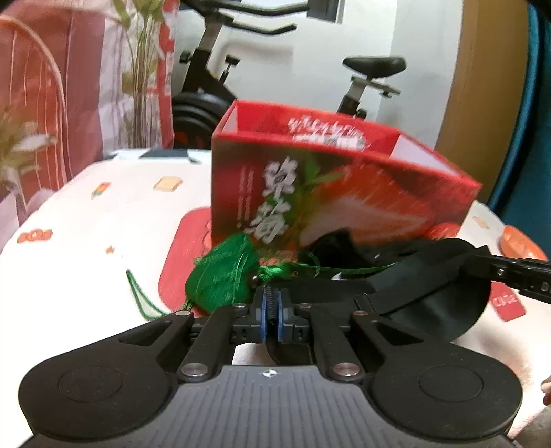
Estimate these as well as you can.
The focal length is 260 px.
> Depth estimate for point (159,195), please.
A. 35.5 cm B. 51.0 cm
A. 35.5 cm
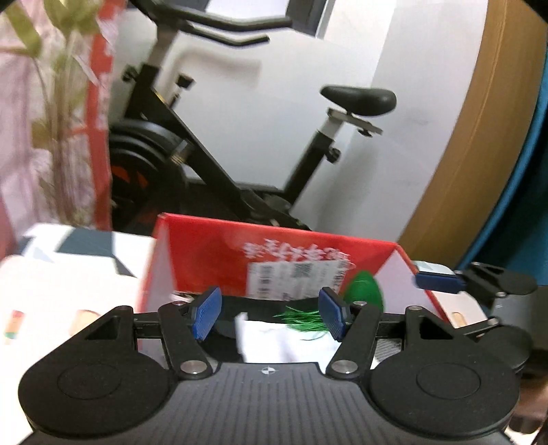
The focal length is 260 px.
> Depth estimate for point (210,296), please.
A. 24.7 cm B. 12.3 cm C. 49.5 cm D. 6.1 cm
B. 12.3 cm
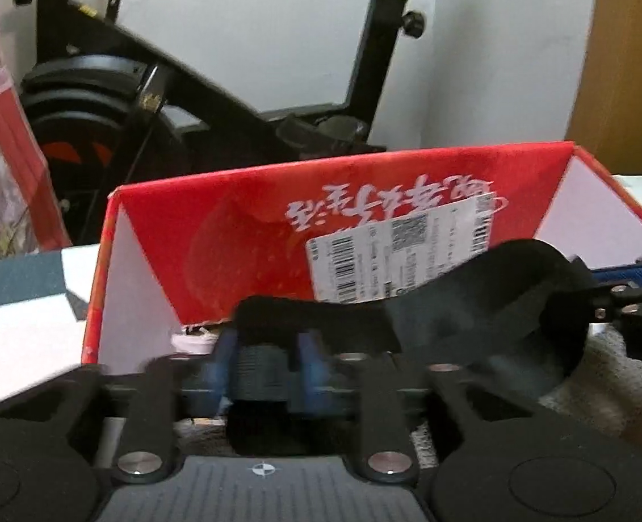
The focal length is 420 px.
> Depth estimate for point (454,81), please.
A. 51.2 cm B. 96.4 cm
B. 96.4 cm
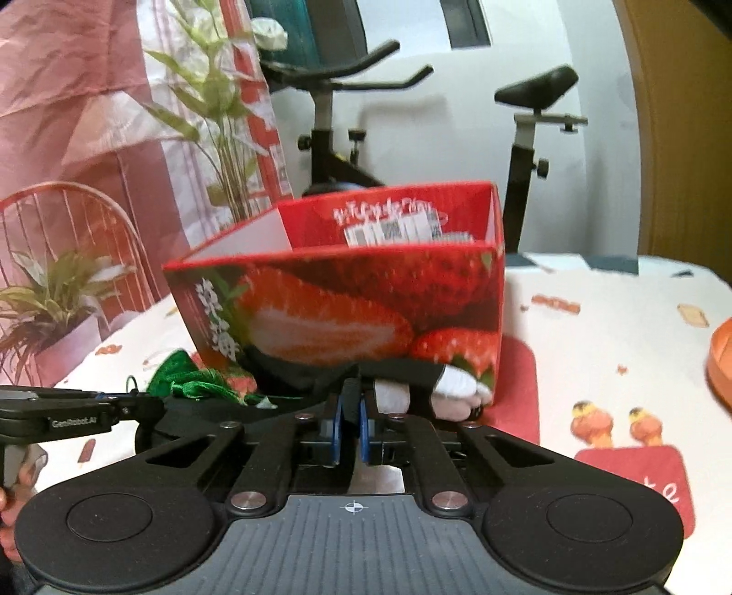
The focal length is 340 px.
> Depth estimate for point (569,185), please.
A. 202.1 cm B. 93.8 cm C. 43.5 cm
B. 93.8 cm
